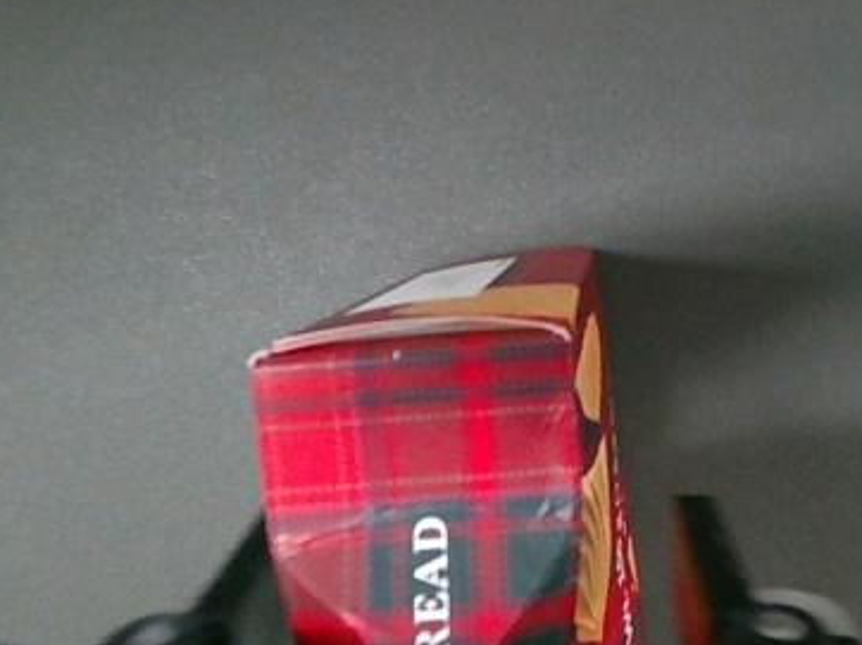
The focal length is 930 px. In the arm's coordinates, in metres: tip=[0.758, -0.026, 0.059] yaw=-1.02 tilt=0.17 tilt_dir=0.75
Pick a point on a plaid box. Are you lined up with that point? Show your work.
Plaid box: pixel (429, 458)
Spot straight below the gripper: (483, 524)
Error right in the image ≈ -0.001 m
Error up in the image ≈ 0.024 m
Image right, in the arm's axes = (cos(yaw), sin(yaw)) = (cos(-1.02), sin(-1.02)) = (0.523, -0.852)
Image up, in the arm's axes = (-sin(yaw), cos(yaw)) = (0.852, 0.523)
Move = error right · image right + error up · image up = -0.001 · (0.523, -0.852) + 0.024 · (0.852, 0.523) = (0.020, 0.013) m
New position = tip + move = (0.758, -0.026) + (0.020, 0.013) = (0.778, -0.013) m
Distance to move = √(0.020² + 0.013²) = 0.024 m
Lined up (within 0.02 m)? 0.024 ≥ 0.02, so no
